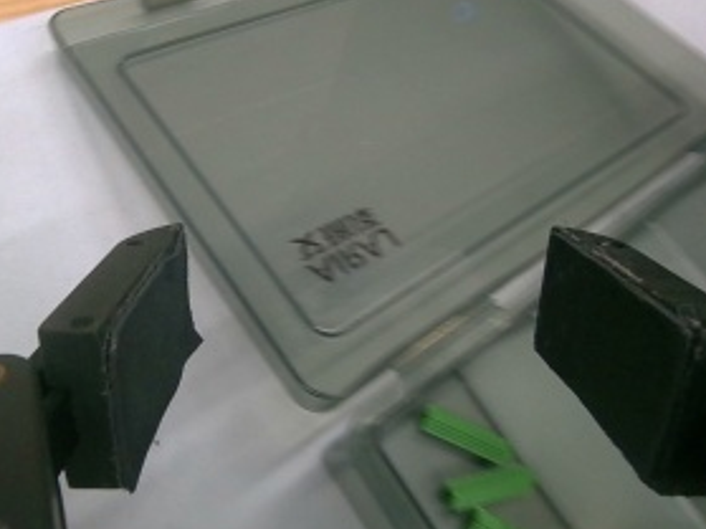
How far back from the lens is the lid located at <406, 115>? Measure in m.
Somewhere near 0.192 metres.
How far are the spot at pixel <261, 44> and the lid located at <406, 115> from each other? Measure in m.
That's roughly 0.055 metres.
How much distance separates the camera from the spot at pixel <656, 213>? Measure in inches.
I'd estimate 7.6 inches.
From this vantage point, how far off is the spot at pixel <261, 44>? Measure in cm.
The camera is 18.3 centimetres from the spot at pixel <261, 44>.
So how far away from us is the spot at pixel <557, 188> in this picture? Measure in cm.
The spot at pixel <557, 188> sits about 20.0 centimetres away.
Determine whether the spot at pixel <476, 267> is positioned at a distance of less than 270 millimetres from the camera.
Yes.
